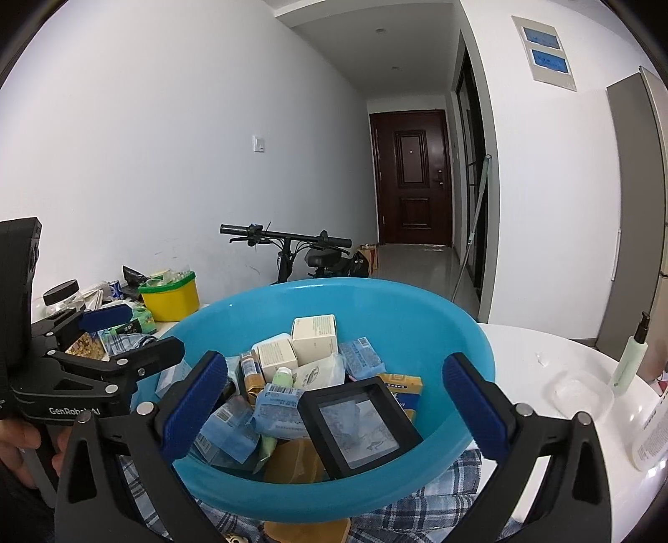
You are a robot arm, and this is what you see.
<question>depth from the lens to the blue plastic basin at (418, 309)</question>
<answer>Its depth is about 0.30 metres.</answer>
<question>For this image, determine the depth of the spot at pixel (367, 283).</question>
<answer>0.37 metres, roughly.</answer>
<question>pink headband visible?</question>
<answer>No</answer>
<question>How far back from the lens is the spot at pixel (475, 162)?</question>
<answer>The spot at pixel (475, 162) sits about 1.99 metres away.</answer>
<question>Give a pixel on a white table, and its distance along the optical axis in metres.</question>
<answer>(539, 347), 0.30 metres</answer>
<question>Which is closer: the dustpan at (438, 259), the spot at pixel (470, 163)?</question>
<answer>I can't find the dustpan in this picture.</answer>
